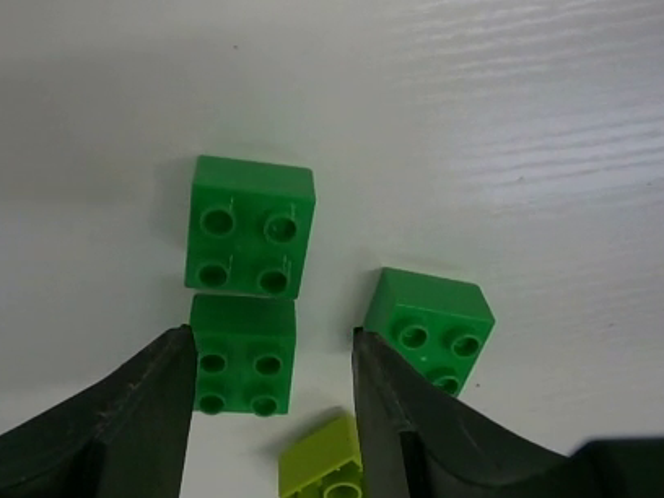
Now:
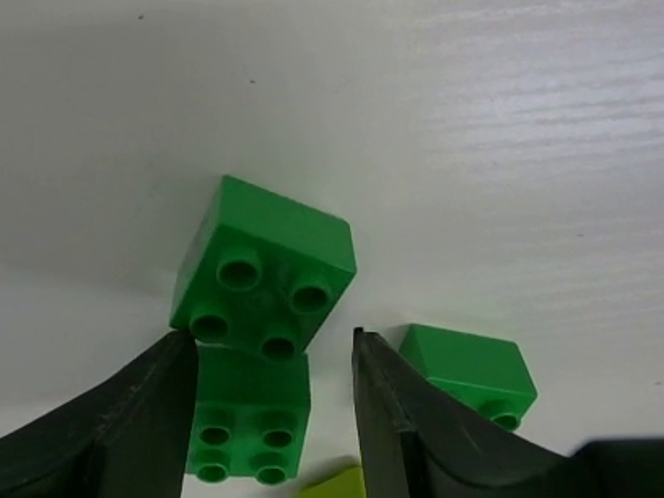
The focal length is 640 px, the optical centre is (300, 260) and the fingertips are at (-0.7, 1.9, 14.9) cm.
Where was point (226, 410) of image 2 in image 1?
[222, 340]
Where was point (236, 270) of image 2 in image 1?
[216, 218]
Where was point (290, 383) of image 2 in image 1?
[280, 315]
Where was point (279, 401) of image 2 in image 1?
[268, 331]
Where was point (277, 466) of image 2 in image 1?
[269, 395]
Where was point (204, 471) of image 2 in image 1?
[203, 401]
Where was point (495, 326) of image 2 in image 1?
[458, 270]
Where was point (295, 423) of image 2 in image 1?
[283, 351]
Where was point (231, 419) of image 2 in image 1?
[227, 348]
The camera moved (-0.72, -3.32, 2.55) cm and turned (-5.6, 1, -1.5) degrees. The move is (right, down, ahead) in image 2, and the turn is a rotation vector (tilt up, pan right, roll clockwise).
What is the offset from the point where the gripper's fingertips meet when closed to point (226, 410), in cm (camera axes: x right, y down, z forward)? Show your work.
Same point in image 1: (222, 340)
Lens distortion: small
Without the rotation = (222, 340) rotated by (5.6, -1, 1.5) degrees = (210, 275)
Parallax in y = 275 - 410 = -135 px
Pixels from centre = 275 - 260 = 15 px
Depth = (focal length · move down - pixels from centre · move ahead) / parallax = (640 · (-3.32) - 15 · 2.55) / (-135) = (-2124.8 - 38.25) / (-135) = -2163.05 / (-135) = 16.0 cm
Right of the camera = (x - centre x) · depth / focal length = (226 - 300) · 16.0 / 640 = -1.9 cm
Down from the camera = (y - centre y) · depth / focal length = (410 - 260) · 16.0 / 640 = 3.8 cm
Offset = (right, down, depth) - fingertips = (-1.9, 3.8, 16.0) - (-0.7, 1.9, 14.9) = (-1.2, 1.9, 1.1) cm
Between the fingers? no
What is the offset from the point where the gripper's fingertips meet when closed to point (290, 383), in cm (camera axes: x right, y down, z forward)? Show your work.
Same point in image 1: (280, 315)
Lens distortion: small
Without the rotation = (280, 315) rotated by (5.6, -1, 1.5) degrees = (268, 252)
Parallax in y = 252 - 383 = -131 px
Pixels from centre = 252 - 260 = -8 px
Depth = (focal length · move down - pixels from centre · move ahead) / parallax = (640 · (-3.32) - (-8) · 2.55) / (-131) = (-2124.8 - (-20.4)) / (-131) = -2104.4 / (-131) = 16.1 cm
Right of the camera = (x - centre x) · depth / focal length = (290 - 300) · 16.1 / 640 = -0.3 cm
Down from the camera = (y - centre y) · depth / focal length = (383 - 260) · 16.1 / 640 = 3.1 cm
Offset = (right, down, depth) - fingertips = (-0.3, 3.1, 16.1) - (-0.7, 1.9, 14.9) = (0.4, 1.2, 1.2) cm
Between the fingers? maybe
